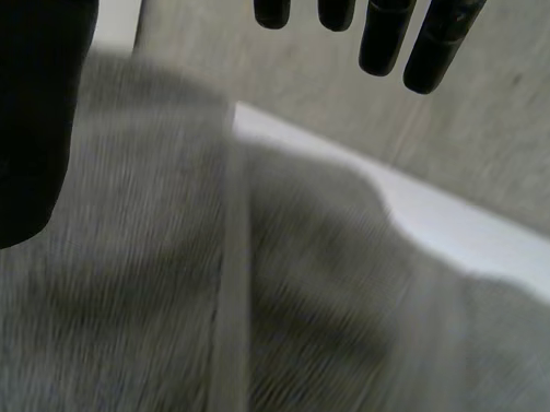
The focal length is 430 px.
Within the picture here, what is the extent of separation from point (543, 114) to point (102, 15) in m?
0.719

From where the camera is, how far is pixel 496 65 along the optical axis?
498 mm

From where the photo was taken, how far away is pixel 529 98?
19.12 inches

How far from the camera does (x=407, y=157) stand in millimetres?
575

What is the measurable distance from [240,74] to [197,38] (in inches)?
4.80

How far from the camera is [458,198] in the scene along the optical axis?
0.546 metres

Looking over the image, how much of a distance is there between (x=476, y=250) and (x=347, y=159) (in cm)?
22.3

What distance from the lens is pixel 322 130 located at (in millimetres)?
640

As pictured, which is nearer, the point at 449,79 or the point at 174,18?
the point at 449,79

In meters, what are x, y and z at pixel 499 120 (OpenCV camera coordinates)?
(0.259, -0.099, 0.506)

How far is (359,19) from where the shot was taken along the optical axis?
577 mm

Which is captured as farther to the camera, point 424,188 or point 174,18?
point 174,18

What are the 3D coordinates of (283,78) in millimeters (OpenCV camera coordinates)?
(13, -200, 664)

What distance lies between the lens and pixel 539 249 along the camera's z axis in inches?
18.00

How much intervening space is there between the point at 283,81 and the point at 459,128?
0.269 m

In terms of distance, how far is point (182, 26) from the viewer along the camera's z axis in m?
0.774

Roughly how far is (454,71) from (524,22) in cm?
8.5

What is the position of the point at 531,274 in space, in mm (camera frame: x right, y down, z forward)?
(222, 59, 386)

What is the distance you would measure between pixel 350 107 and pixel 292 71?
113 millimetres

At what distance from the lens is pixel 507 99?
49.7 cm
